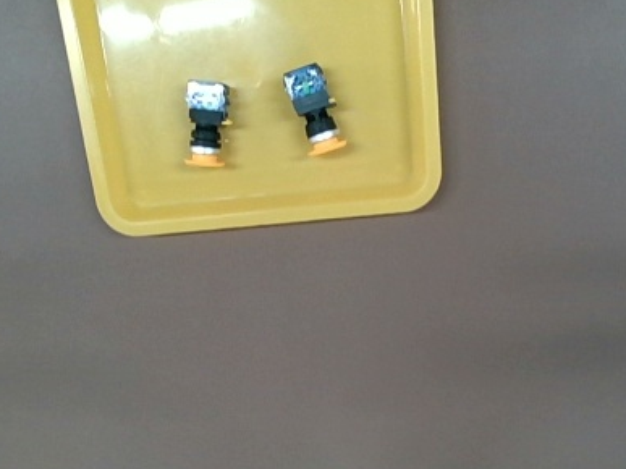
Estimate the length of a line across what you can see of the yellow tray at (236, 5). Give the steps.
True span ≈ 33.3 cm
Edges: (74, 88), (433, 55)
Apparent span = sqrt((433 - 74)^2 + (88 - 55)^2) = 361 px
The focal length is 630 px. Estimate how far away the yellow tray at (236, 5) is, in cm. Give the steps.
Distance from the camera = focal length * true span / apparent span = 630 * 33.3 / 361 = 58.1 cm
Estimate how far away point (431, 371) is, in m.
0.66
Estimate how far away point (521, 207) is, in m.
0.61
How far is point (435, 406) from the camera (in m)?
0.67
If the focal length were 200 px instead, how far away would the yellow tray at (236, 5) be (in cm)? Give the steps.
Distance from the camera = focal length * true span / apparent span = 200 * 33.3 / 361 = 18.4 cm
